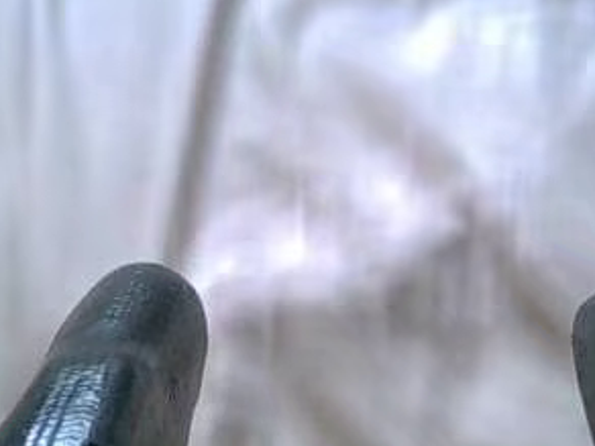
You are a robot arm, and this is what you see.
In camera coordinates, the point at (253,385) has a depth of 393 mm.
The point at (237,389) lies at roughly 392 mm from the camera.
For the point at (382,432) versus the point at (557,100), the deeper object is the point at (557,100).
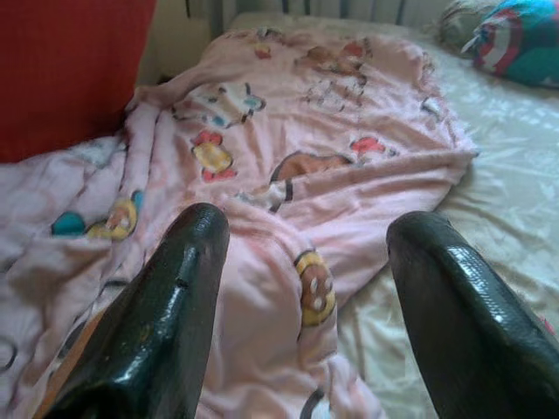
In camera coordinates, the point at (257,320) has a depth of 323 mm.
The point at (196,379) lies at roughly 73 mm from the camera.
For the point at (509,17) versus the point at (55,178), the deeper object is the point at (509,17).
